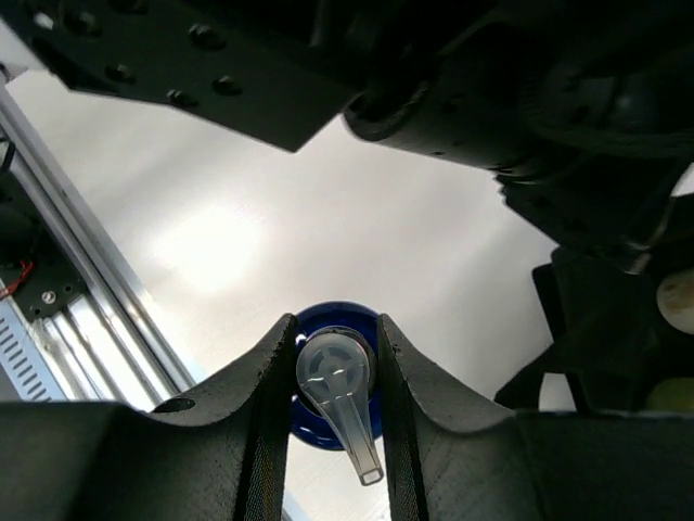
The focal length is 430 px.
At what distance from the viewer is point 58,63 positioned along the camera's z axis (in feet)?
0.318

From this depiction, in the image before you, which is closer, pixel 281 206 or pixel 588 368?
pixel 588 368

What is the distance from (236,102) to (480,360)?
0.401m

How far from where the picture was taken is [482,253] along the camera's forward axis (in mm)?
464

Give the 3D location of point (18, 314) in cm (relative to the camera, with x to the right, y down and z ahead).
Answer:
(-36.5, 5.6, 46.7)

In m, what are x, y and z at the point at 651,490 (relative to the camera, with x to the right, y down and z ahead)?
(0.023, 0.017, 0.032)

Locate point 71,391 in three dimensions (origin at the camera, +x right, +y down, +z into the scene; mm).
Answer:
(-293, 135, 445)

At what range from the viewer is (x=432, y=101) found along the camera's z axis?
102 millimetres

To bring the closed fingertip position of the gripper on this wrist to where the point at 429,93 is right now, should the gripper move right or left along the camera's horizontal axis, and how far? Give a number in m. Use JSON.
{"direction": "right", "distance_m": 0.023}

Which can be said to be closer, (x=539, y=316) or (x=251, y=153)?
(x=539, y=316)

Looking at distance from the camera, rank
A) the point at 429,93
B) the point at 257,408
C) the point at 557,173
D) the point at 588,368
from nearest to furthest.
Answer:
the point at 257,408
the point at 429,93
the point at 557,173
the point at 588,368

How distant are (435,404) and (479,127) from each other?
0.076 metres

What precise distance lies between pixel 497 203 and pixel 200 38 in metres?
0.444

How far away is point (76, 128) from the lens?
1.725ft

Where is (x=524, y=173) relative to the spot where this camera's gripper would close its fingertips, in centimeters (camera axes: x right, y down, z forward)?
(6.6, -5.2, 0.0)

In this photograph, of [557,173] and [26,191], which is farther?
[26,191]

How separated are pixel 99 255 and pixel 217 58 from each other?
478mm

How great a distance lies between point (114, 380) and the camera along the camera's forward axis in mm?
448

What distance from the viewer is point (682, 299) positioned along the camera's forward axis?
15.85 inches

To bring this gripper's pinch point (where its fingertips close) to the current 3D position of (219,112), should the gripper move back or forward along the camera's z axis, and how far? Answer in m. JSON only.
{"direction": "back", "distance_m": 0.047}

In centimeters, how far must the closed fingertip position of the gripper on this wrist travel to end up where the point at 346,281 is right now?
31.5

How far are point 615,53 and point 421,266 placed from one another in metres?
0.382

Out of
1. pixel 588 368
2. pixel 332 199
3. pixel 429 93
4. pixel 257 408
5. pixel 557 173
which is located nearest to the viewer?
pixel 257 408

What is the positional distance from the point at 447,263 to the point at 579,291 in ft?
0.440

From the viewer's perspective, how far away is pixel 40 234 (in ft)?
1.580

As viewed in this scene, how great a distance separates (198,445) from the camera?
3.2 cm

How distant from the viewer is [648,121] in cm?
13.5
